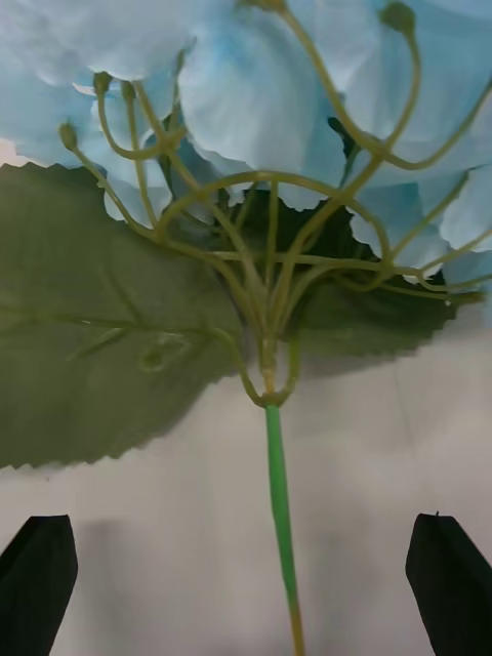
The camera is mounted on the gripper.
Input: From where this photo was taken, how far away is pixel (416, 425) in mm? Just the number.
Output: 128
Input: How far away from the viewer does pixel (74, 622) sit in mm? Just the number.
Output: 114
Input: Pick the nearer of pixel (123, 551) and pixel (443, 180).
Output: pixel (443, 180)
